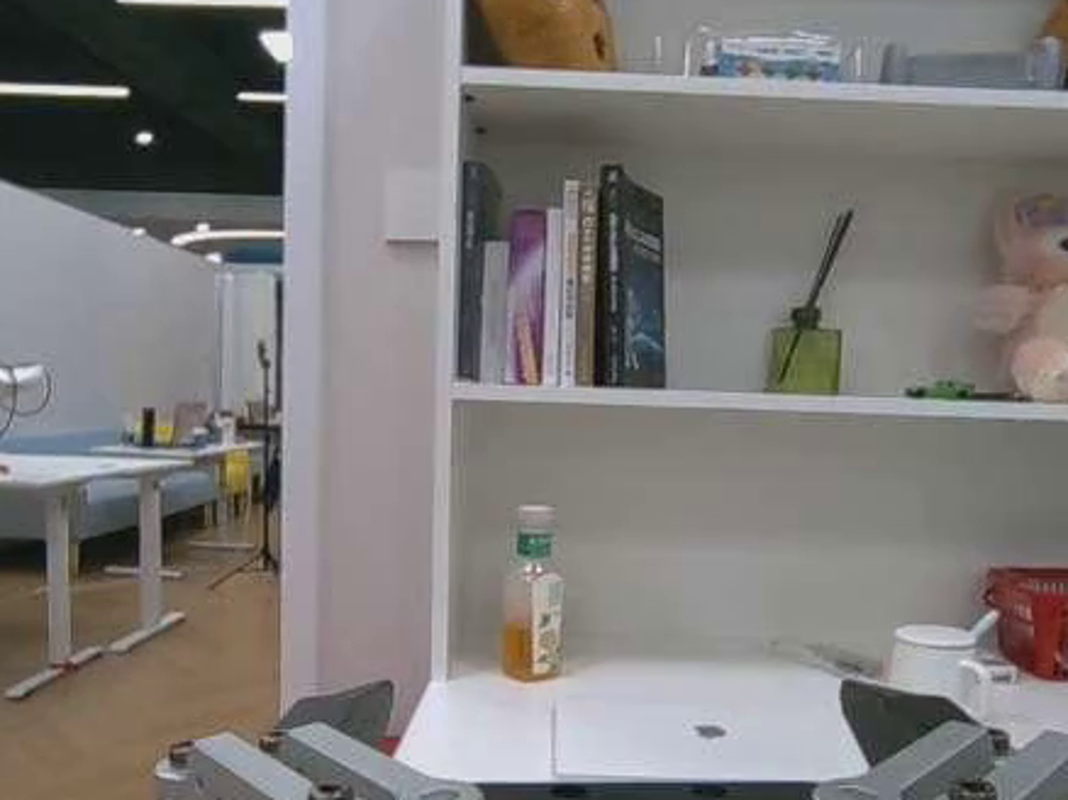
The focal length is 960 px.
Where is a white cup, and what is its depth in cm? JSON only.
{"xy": [937, 662], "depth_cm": 98.5}
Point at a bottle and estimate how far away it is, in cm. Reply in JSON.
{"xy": [535, 589], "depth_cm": 111.3}
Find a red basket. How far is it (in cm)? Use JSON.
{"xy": [1061, 613], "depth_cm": 115.4}
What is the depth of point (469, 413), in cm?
127.5
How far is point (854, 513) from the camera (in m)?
1.333
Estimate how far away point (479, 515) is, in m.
1.333
